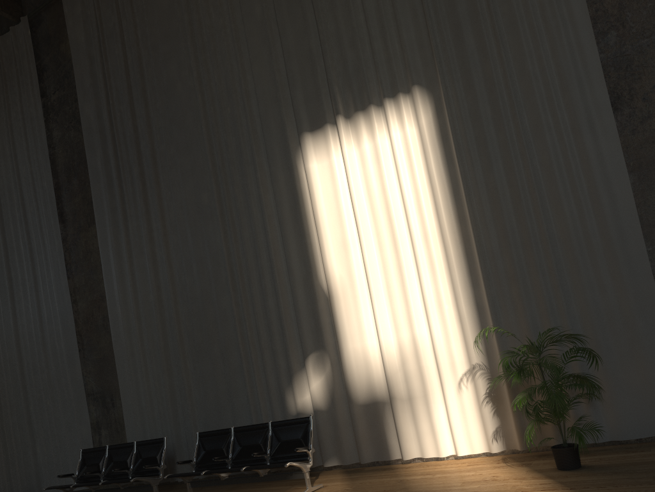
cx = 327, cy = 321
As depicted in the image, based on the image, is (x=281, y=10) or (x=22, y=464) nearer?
(x=281, y=10)

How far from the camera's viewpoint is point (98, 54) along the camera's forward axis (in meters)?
9.32

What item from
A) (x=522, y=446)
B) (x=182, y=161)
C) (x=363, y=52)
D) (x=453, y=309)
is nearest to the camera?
(x=522, y=446)

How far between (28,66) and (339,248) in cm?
737

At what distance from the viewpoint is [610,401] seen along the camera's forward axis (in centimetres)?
576

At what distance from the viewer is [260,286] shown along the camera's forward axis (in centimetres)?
787

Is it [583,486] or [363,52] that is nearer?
[583,486]

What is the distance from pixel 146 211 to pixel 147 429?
347 cm

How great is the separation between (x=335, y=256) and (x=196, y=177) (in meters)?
2.68

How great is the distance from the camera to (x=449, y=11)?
21.4 ft

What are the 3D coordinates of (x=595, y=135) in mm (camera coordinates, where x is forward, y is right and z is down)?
(5799, 2768, -1922)

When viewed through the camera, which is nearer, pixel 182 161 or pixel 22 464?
pixel 182 161

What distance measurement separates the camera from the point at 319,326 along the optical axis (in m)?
7.35

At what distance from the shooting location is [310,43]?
7.39 metres

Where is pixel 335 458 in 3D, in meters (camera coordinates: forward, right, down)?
(7.32, 0.10, 1.77)

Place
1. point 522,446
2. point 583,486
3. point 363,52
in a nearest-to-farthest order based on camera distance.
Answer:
point 583,486
point 522,446
point 363,52

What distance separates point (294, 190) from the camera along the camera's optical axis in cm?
752

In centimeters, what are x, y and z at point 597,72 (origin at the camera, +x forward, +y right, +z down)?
(579, 278, -257)

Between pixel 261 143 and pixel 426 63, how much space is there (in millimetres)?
2484

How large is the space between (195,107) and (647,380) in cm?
697

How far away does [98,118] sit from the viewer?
9.40m

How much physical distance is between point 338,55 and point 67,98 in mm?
5555

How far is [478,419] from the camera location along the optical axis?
21.1 ft
